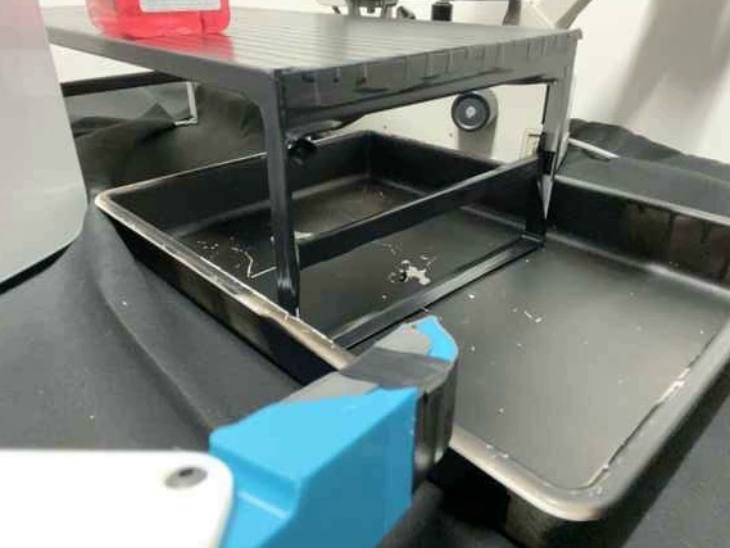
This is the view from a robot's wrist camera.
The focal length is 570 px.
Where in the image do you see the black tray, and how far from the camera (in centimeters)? [209, 286], 30.8 cm
